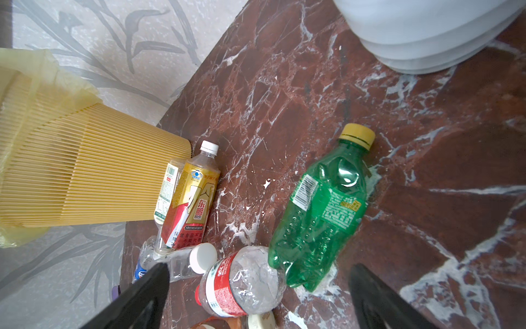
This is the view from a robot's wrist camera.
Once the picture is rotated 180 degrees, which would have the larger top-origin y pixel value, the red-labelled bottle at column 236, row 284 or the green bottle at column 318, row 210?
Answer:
the green bottle
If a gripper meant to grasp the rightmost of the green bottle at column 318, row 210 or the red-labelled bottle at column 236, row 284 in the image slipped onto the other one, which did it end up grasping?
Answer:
the red-labelled bottle
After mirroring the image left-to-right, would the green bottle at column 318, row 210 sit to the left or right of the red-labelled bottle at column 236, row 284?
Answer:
left
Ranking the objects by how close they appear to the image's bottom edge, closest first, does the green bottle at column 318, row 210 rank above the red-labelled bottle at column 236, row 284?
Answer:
no
